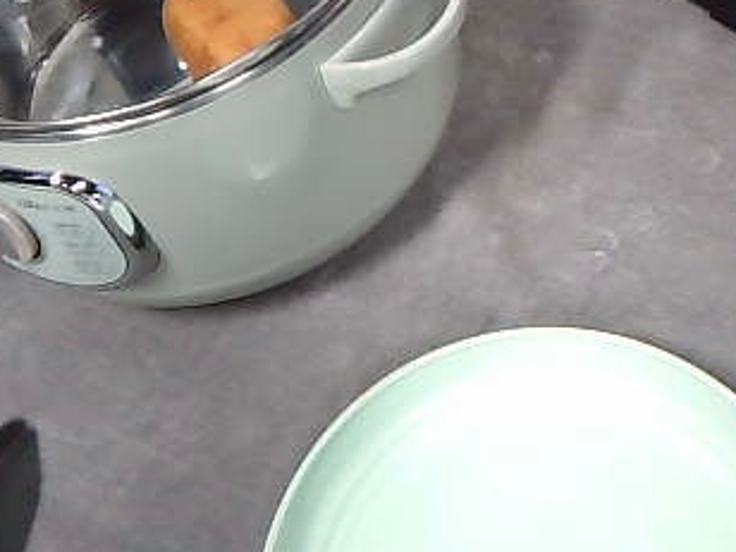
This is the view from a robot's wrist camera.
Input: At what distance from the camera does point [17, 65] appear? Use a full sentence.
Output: The distance between the lens and point [17, 65] is 519 mm.
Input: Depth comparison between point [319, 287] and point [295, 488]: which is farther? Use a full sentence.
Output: Of point [319, 287] and point [295, 488], the one sitting further away is point [319, 287].
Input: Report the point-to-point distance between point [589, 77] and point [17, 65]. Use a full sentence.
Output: Between point [589, 77] and point [17, 65], the distance is 279 mm.
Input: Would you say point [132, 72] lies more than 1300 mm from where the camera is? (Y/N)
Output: N.
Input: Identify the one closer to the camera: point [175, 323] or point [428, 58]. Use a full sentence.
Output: Between point [175, 323] and point [428, 58], the one closer to the camera is point [428, 58].
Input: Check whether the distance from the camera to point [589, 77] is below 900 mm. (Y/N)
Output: Y.
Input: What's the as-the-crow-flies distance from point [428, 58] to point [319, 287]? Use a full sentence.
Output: Measured in 3D, the distance from point [428, 58] to point [319, 287] is 138 mm.
